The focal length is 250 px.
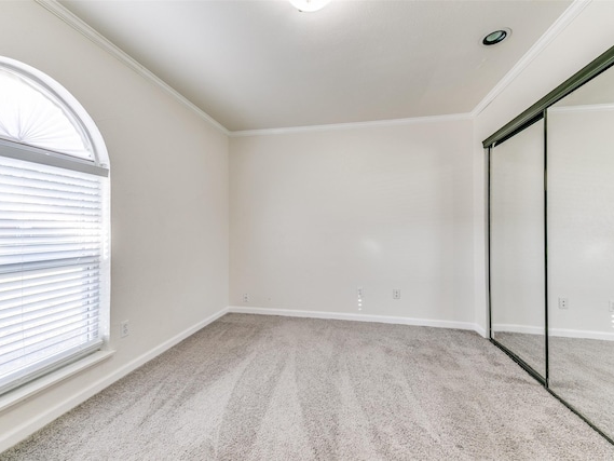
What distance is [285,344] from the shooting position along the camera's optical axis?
259cm

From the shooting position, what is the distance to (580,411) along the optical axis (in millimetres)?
1592

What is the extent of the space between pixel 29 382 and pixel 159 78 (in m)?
2.51

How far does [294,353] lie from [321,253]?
1.38 meters

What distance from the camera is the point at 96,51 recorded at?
182 centimetres

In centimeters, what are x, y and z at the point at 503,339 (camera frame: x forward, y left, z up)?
(249, -196, -109)

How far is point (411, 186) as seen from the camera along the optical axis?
10.4 ft

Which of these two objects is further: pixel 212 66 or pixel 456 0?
pixel 212 66

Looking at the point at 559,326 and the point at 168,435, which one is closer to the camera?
the point at 168,435

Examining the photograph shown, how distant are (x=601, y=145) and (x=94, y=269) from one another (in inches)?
137

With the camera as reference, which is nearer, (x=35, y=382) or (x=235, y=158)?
(x=35, y=382)

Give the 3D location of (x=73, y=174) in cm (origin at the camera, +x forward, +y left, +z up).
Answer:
(176, 166, 40)

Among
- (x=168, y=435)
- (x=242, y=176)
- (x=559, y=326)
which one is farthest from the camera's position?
(x=242, y=176)

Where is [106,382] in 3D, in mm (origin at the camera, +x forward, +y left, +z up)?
(1872, 1520, -1150)

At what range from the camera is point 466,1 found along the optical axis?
4.96ft

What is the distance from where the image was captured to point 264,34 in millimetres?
1743

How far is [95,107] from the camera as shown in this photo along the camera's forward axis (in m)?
1.80

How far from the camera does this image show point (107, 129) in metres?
1.88

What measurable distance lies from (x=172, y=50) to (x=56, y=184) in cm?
129

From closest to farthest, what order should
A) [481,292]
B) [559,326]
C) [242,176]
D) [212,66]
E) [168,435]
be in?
[168,435] < [559,326] < [212,66] < [481,292] < [242,176]

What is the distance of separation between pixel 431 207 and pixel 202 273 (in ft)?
9.69

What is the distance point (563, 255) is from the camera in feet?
5.64

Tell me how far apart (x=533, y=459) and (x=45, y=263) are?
3.06 meters
